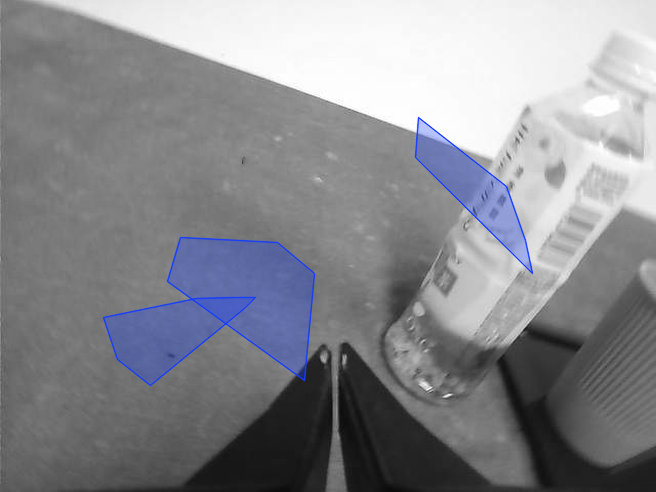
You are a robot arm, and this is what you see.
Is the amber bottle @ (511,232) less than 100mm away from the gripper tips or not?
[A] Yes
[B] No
B

